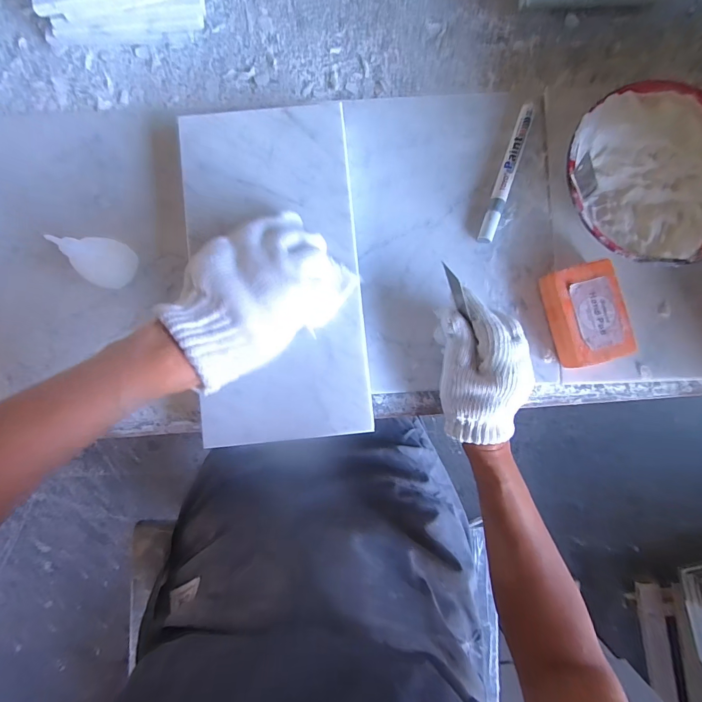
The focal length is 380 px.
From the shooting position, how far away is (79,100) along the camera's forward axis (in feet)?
1.313

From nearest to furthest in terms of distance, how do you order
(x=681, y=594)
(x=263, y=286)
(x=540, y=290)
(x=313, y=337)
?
(x=263, y=286)
(x=313, y=337)
(x=540, y=290)
(x=681, y=594)

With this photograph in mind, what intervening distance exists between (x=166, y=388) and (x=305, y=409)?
0.126 metres

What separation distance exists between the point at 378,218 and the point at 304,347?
0.157 m

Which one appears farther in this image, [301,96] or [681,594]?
[681,594]

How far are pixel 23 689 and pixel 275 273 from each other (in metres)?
1.689

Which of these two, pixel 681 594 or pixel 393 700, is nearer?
pixel 393 700

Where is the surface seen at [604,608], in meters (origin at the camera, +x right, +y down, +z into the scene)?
(0.725, 0.737, 1.075)

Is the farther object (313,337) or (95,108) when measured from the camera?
(95,108)

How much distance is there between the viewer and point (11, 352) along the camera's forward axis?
37.5 centimetres

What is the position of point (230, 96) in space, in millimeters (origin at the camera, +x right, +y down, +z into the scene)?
(-129, -271, 402)

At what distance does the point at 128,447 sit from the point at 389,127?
1204 millimetres

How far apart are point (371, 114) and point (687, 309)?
379mm

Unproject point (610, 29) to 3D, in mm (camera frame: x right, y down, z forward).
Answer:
(285, -353, 412)

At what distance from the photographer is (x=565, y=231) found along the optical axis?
381mm

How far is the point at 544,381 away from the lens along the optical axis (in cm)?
38.3

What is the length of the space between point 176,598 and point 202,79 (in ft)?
1.738

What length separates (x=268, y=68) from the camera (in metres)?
0.402

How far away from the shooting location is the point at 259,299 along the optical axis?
9.74 inches

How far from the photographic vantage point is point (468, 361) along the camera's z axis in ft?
1.044

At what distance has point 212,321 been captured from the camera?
243mm

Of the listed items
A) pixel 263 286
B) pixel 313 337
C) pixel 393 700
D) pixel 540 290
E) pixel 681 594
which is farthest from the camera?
pixel 681 594

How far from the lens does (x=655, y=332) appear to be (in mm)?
380
